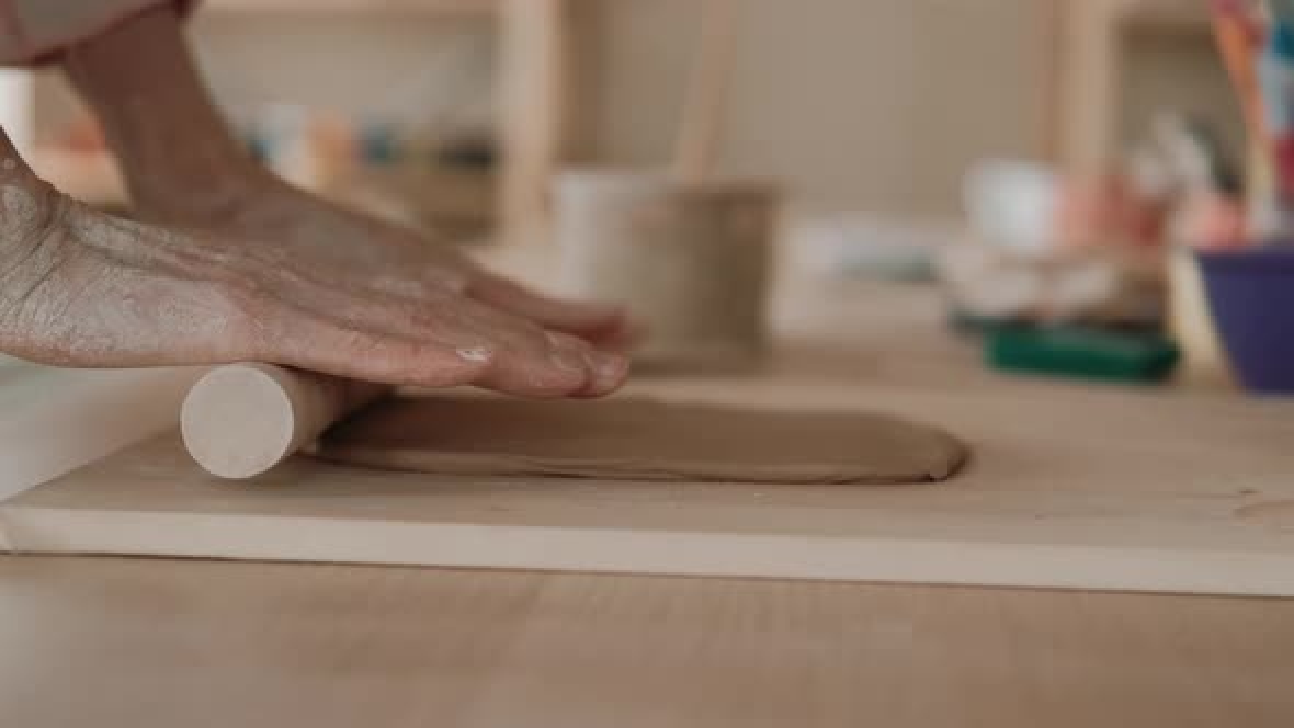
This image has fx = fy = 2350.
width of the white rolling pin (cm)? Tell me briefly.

Something like 3.4 cm.

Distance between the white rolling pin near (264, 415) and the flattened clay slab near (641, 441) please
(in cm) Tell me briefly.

About 15.4 cm.

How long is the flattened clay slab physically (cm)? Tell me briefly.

I'd put the flattened clay slab at 23.6 cm.

